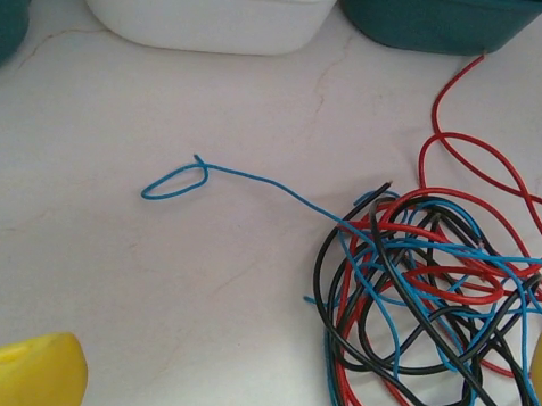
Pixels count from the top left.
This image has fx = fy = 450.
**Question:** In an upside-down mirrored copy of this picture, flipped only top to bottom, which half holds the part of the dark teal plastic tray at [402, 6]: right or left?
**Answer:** right

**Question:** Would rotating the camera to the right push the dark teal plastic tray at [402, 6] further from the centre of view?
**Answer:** no

